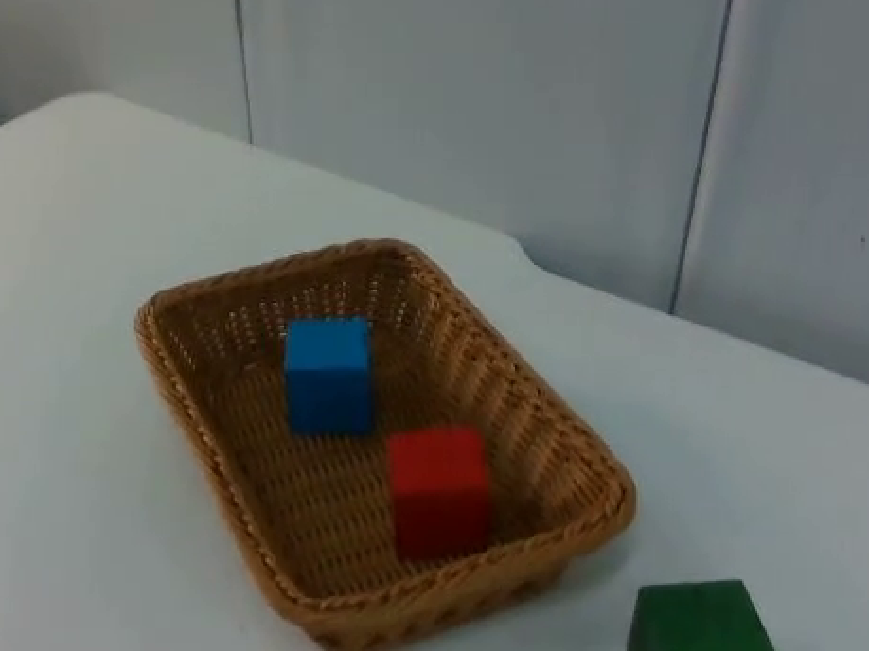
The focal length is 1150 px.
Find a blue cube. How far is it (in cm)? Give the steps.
Position in the image: (328, 358)
Edges: (328, 320), (328, 434)
Apparent size = 434 - 320 = 114 px
True size ~ 6.8 cm
Depth = focal length * true size / apparent size = 1150 * 6.8 / 114 = 68.6 cm
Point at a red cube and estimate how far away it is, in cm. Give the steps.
Position in the image: (438, 464)
Edges: (393, 498), (489, 487)
Apparent size = sqrt((489 - 393)**2 + (498 - 487)**2) = 97 px
True size ~ 4.9 cm
Depth = focal length * true size / apparent size = 1150 * 4.9 / 97 = 58.1 cm
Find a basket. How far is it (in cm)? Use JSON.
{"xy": [303, 500], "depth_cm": 65.5}
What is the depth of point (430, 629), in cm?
58.2
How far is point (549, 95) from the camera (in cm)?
79.4
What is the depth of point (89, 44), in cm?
108.0
